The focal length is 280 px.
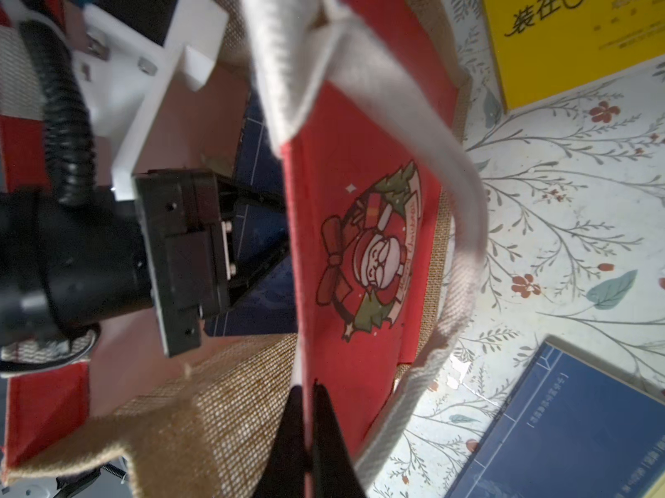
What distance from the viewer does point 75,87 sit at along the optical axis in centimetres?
8.7

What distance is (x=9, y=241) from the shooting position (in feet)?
0.272

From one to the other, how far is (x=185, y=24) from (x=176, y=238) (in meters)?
0.079

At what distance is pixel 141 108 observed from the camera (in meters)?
0.105

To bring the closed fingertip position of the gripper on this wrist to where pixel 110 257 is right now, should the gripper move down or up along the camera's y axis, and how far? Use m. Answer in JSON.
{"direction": "up", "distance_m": 0.046}

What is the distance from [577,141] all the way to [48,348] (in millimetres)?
334

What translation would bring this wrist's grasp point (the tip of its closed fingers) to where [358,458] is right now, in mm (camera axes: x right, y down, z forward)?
(19, 48, 46)

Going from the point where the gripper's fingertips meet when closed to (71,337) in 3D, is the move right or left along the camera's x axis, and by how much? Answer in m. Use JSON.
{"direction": "left", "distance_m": 0.093}

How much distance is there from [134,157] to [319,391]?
0.107 m

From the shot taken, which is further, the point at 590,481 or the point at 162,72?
the point at 590,481

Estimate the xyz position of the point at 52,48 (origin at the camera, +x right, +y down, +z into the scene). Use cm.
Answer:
(-9.2, -6.2, 8.4)

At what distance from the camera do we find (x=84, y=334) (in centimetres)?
10.6

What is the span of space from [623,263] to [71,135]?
0.326 meters

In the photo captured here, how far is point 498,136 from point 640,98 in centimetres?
8.2

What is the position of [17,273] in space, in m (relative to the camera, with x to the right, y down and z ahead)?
(-0.100, 0.007, 0.082)

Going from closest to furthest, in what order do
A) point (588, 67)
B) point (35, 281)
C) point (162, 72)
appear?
1. point (35, 281)
2. point (162, 72)
3. point (588, 67)

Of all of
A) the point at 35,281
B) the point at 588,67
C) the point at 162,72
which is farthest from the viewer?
the point at 588,67

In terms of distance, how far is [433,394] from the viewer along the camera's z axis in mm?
275

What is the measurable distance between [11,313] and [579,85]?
328 mm

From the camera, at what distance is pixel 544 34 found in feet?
0.705

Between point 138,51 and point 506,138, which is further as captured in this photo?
point 506,138

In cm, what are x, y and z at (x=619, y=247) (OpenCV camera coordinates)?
(20.5, -0.1, 21.7)

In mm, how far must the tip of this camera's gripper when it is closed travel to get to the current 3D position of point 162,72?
129

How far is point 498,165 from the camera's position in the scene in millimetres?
240

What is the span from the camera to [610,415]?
22.0cm

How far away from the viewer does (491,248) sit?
24.7 cm
